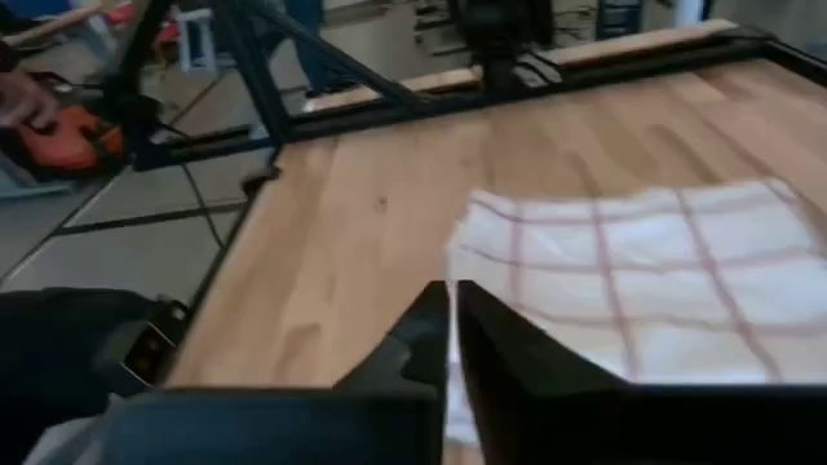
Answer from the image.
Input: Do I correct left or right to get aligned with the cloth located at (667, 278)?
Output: Right.
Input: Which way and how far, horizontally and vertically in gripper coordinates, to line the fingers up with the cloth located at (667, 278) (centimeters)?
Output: 16.2 cm right, then 7.4 cm down.
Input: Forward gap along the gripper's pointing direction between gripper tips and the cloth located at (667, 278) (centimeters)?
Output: 16.1 cm.
